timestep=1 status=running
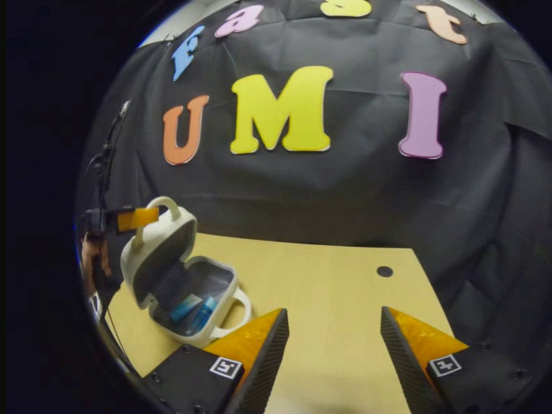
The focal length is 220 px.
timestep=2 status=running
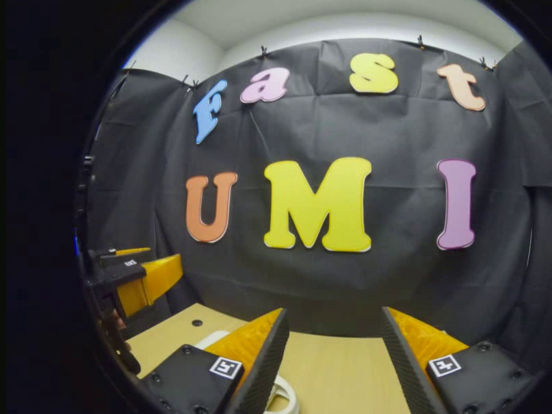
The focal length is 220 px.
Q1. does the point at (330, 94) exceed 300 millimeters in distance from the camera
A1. yes

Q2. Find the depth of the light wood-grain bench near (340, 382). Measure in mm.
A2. 415

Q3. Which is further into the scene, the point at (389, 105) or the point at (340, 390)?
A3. point at (389, 105)

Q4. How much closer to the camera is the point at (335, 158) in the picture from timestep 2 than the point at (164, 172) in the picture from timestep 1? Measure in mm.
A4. 294

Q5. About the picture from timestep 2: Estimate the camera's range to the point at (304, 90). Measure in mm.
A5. 840

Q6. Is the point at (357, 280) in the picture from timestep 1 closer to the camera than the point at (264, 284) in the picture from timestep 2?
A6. yes

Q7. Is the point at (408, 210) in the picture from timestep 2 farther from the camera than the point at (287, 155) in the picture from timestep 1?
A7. no

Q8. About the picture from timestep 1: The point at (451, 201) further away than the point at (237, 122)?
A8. no

